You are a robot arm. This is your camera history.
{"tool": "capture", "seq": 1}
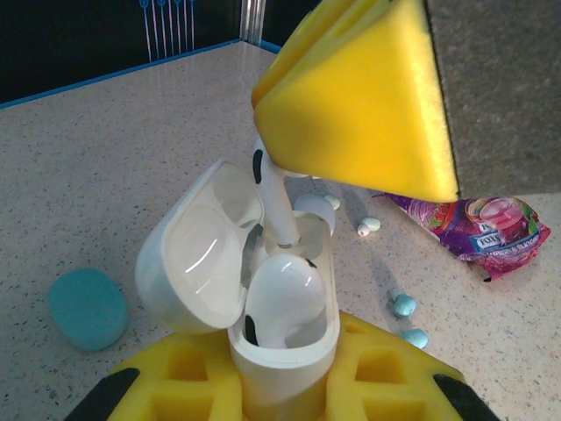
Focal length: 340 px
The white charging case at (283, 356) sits 5.7cm from the camera.
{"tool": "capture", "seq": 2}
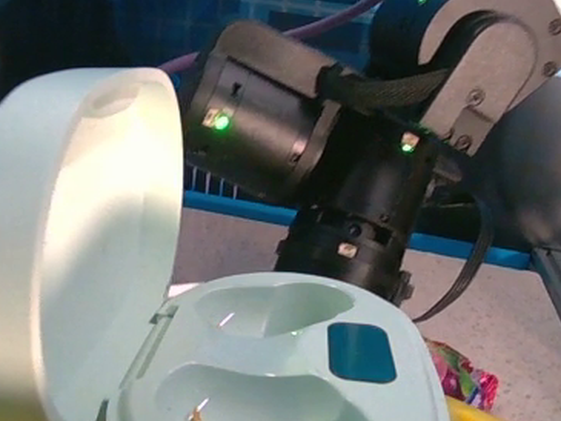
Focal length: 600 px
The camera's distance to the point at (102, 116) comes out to 8.1cm.
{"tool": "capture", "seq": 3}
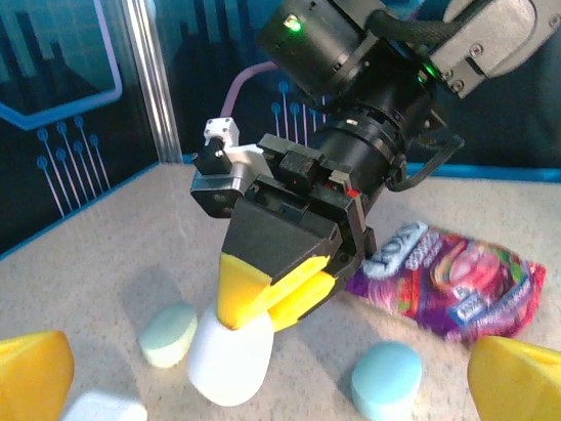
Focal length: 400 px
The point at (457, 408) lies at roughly 27.4cm from the camera.
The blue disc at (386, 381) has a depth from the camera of 26.9cm.
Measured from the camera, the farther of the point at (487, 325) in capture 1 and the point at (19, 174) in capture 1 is the point at (19, 174) in capture 1.
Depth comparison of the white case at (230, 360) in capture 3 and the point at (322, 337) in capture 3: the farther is the point at (322, 337) in capture 3.
